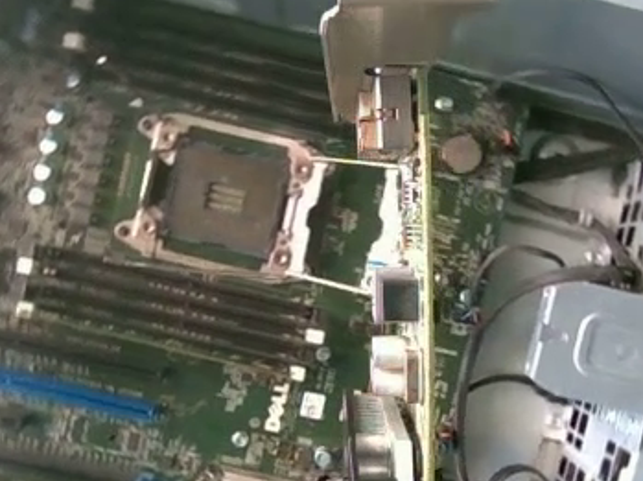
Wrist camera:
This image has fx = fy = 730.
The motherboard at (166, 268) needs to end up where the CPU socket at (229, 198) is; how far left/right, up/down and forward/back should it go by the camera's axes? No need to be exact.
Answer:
Right by 3cm, up by 4cm, back by 0cm
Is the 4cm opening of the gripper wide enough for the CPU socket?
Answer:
No
